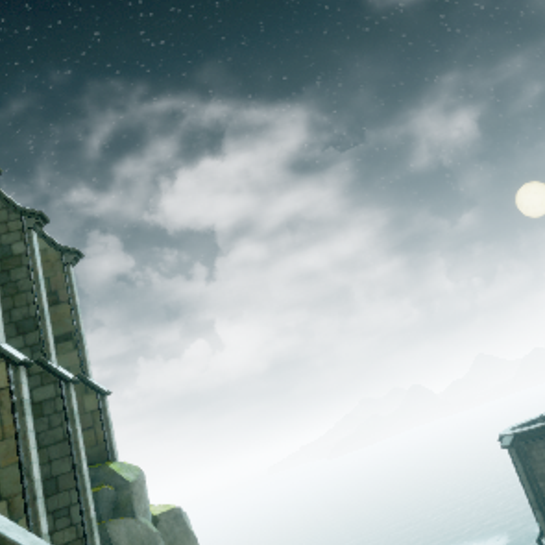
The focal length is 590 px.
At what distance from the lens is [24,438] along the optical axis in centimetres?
1681

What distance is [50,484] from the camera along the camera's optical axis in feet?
67.0

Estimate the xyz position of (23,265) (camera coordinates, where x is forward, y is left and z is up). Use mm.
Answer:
(22467, 8768, 457)

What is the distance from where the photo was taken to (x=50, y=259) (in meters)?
27.2

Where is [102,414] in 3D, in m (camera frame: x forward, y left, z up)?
(25.29, 6.57, -5.46)

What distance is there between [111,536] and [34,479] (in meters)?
6.63

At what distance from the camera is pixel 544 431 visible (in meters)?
30.8

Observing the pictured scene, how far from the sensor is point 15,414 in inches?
663

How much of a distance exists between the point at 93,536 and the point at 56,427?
357 cm

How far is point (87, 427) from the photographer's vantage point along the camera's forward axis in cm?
2518

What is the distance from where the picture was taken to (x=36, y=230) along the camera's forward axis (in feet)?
76.4

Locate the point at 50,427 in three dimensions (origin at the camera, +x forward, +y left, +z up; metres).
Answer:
(20.92, 7.05, -4.88)

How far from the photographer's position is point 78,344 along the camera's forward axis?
2606 centimetres

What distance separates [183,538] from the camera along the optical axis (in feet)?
83.2
